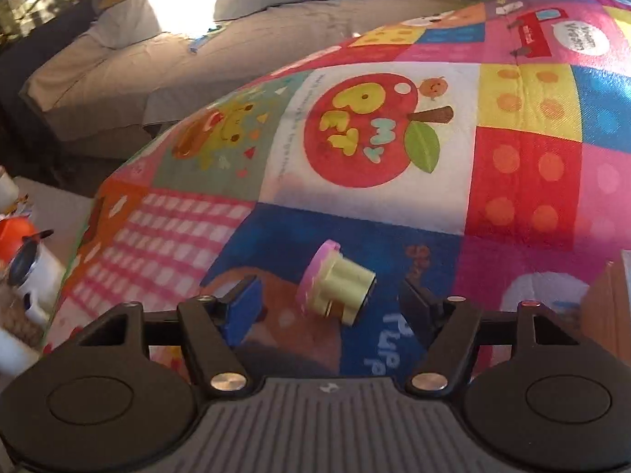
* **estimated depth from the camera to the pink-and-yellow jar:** 20.7 cm.
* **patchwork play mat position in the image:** (530,176)
